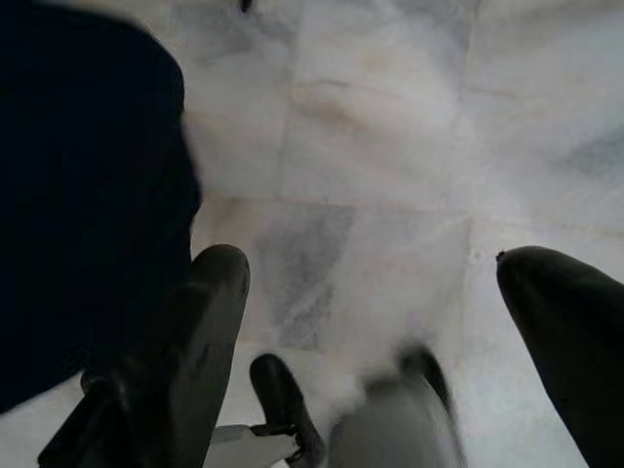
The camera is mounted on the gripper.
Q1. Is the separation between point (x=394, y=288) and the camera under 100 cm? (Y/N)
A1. Y

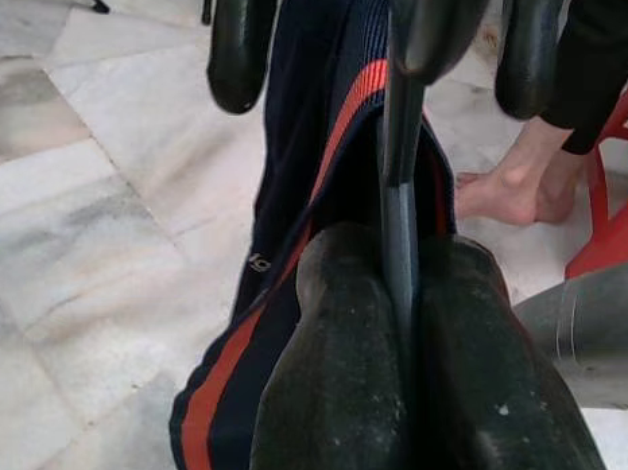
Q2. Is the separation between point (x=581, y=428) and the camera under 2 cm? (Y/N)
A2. N

